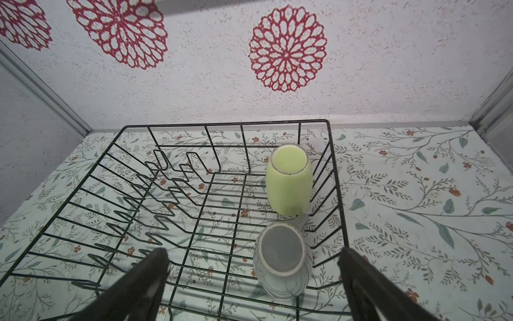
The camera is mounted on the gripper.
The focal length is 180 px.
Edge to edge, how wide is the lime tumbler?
~7.1 cm
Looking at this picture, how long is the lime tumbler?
~11.8 cm
